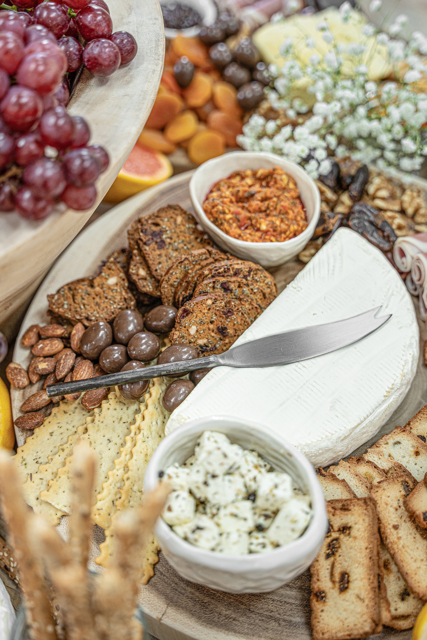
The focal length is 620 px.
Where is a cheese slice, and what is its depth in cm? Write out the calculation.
Position in the image: (326, 380)
Edge pixels: (169, 432), (399, 276)
Apparent span = √((399 − 169)² + (432 − 276)²) = 278 px
Real span ≈ 17.8 cm
Depth = focal length × real span / apparent span = 620 × 17.8 / 278 = 39.7 cm
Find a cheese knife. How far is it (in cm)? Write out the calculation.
Position in the image: (248, 352)
Edge pixels: (48, 393), (389, 317)
Apparent span = √((389 − 48)² + (393 − 317)²) = 349 px
Real span ≈ 22.4 cm
Depth = focal length × real span / apparent span = 620 × 22.4 / 349 = 39.8 cm
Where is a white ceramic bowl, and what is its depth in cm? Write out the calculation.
Position in the image: (250, 563)
Edge pixels: (204, 418), (269, 590)
Apparent span = √((269 − 204)² + (590 − 418)²) = 184 px
Real span ≈ 8.9 cm
Depth = focal length × real span / apparent span = 620 × 8.9 / 184 = 30.0 cm
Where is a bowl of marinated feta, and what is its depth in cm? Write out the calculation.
Position in the image: (236, 505)
Edge pixels: (173, 431), (296, 575)
Apparent span = √((296 − 173)² + (575 − 431)²) = 189 px
Real span ≈ 9.3 cm
Depth = focal length × real span / apparent span = 620 × 9.3 / 189 = 30.5 cm
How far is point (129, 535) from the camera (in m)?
0.240
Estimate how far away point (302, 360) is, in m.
0.399
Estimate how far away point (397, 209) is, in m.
0.522
